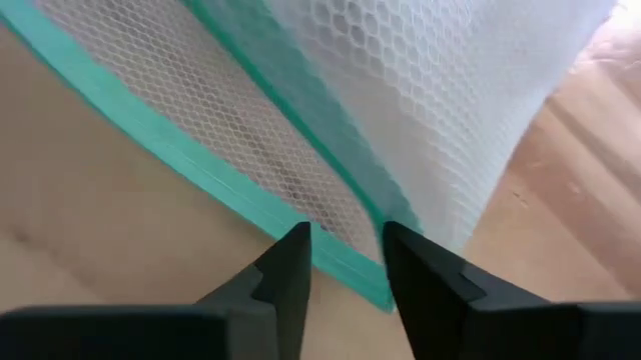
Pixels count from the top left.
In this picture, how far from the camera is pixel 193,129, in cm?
13.8 centimeters
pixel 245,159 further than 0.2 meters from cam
nope
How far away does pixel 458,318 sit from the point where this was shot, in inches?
2.4 inches
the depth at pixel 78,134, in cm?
13.6 centimeters
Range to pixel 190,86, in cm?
13.8 centimeters
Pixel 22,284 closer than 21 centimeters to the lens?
yep
